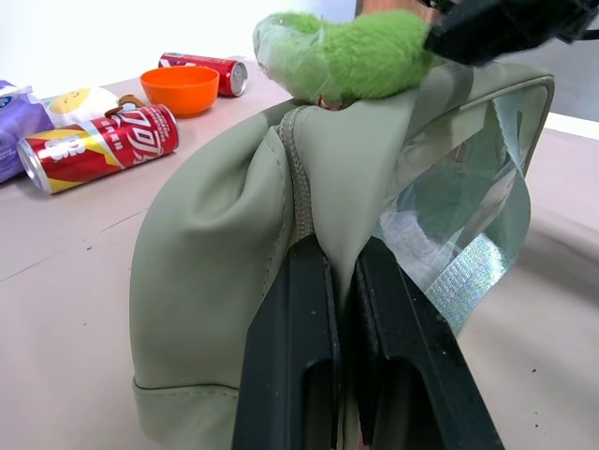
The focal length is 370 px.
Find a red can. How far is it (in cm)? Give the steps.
Pixel: (94, 149)
Endpoints: (26, 170), (174, 118)
Size in the image = √((174 - 26)² + (170 - 118)²) = 157 px
Physical size ≈ 14.6 cm
Depth = focal length × physical size / size in the image = 370 × 14.6 / 157 = 34.4 cm
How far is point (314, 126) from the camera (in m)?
0.098
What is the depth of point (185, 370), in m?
0.103
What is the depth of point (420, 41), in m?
0.098
